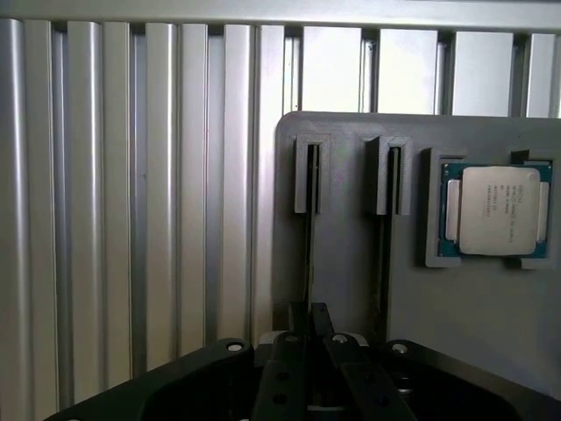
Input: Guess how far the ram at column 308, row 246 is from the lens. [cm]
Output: approx. 16.9 cm
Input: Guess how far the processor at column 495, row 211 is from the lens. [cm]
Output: approx. 16.1 cm
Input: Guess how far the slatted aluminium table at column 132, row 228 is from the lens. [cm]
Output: approx. 18.3 cm
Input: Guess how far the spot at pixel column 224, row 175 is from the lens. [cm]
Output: approx. 18.0 cm
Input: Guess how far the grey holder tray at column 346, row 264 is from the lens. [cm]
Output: approx. 17.6 cm
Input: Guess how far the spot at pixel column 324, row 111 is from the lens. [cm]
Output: approx. 17.2 cm
